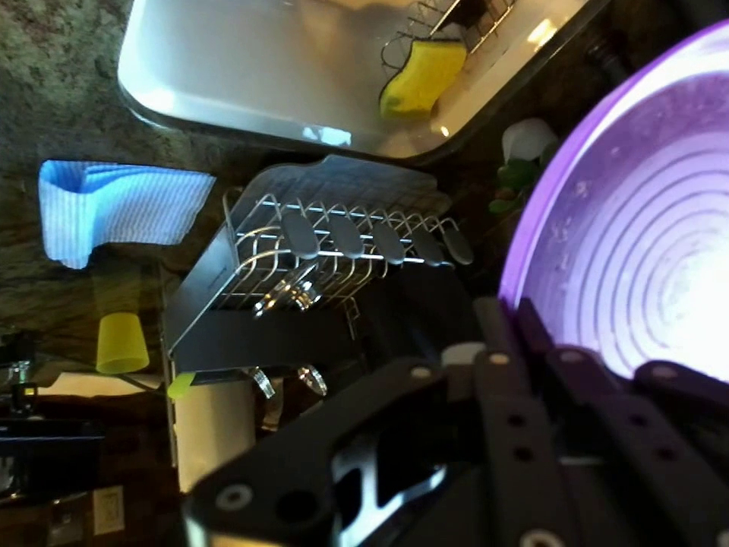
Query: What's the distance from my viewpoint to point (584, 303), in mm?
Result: 185 millimetres
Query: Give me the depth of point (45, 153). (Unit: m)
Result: 0.569 metres
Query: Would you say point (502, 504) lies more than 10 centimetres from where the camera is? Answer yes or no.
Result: no
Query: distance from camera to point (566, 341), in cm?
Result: 18.5 centimetres
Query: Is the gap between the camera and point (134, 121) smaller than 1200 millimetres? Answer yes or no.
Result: yes
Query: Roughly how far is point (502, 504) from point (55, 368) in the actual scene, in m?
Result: 1.161 metres
